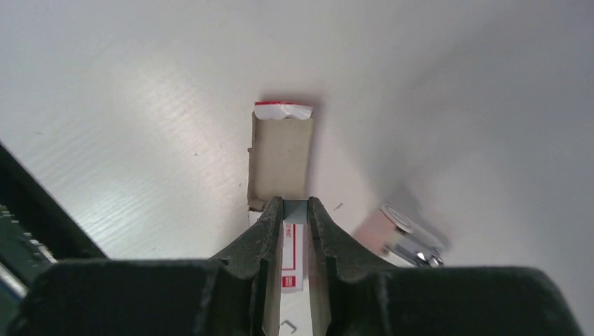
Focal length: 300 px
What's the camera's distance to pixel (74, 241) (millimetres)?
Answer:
approximately 248mm
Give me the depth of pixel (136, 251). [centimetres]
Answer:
approximately 24.3cm
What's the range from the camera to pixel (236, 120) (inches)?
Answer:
approximately 8.0in
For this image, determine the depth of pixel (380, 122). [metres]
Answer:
approximately 0.195m
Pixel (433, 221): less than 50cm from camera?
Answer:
yes
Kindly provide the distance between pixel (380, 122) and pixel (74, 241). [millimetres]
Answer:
approximately 262mm
